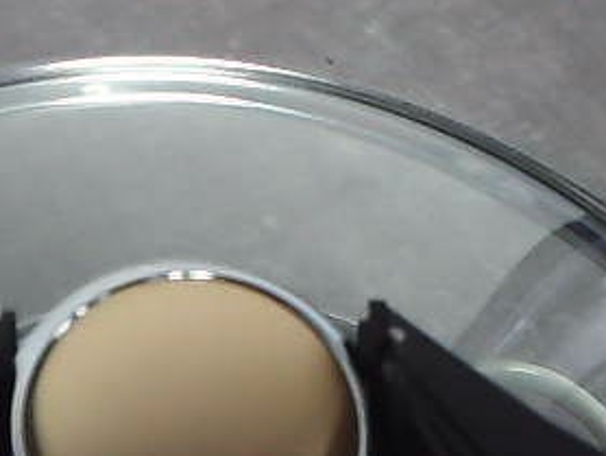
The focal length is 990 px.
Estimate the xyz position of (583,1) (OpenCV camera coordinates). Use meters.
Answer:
(0.173, -0.142, 0.630)

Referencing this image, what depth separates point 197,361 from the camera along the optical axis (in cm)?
11.3

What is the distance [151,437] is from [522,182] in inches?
5.36

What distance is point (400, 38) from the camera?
0.596 meters

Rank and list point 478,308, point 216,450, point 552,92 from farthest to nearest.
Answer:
point 552,92 > point 478,308 > point 216,450

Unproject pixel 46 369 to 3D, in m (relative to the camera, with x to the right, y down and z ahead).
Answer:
(-0.029, 0.016, 0.110)

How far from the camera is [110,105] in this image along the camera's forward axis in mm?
220

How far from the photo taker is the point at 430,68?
22.96 inches

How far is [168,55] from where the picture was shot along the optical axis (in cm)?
57.1

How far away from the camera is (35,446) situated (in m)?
0.105

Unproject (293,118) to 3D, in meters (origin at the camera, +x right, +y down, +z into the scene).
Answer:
(-0.002, -0.025, 0.228)

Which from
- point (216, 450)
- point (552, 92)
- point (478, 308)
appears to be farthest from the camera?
point (552, 92)

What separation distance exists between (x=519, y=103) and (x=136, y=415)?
49.4 centimetres

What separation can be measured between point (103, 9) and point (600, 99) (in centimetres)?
29.5

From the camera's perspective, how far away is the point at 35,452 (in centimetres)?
10.5

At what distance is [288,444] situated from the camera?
109mm

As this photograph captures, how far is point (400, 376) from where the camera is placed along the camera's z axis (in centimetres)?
11.1

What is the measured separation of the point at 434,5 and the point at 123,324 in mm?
534

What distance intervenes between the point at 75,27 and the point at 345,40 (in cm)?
16.3

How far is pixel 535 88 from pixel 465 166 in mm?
375

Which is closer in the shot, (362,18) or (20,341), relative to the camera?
(20,341)

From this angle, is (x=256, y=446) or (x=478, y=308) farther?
(x=478, y=308)

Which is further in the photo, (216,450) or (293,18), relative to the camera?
(293,18)
